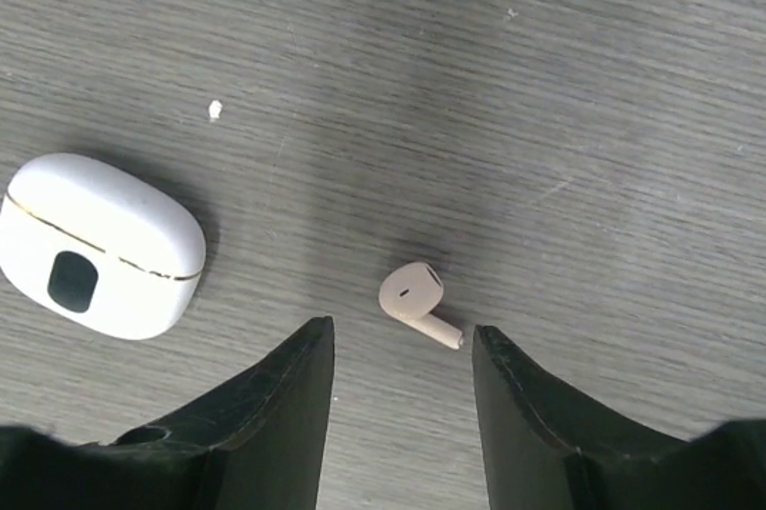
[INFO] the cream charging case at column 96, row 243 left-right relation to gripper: left
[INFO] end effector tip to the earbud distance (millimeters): 17
